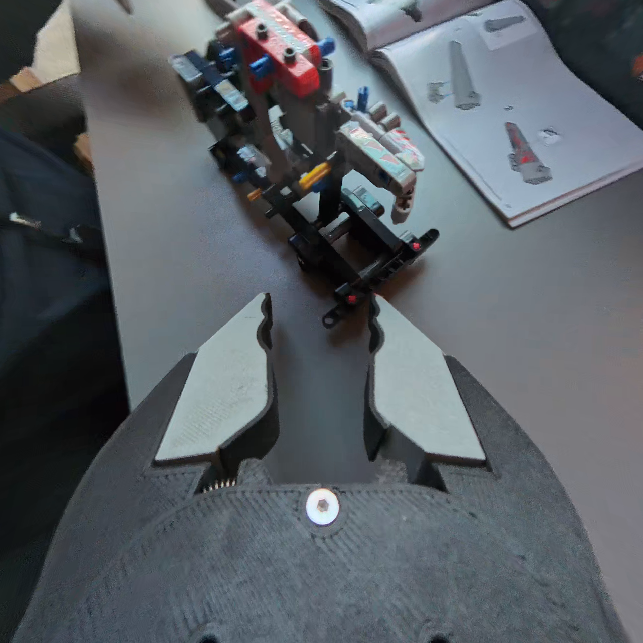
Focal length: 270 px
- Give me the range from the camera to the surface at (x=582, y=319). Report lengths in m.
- 0.154 metres
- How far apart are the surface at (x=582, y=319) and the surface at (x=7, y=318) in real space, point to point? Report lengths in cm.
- 37.2 centimetres
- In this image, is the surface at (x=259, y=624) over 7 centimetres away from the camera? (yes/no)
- no
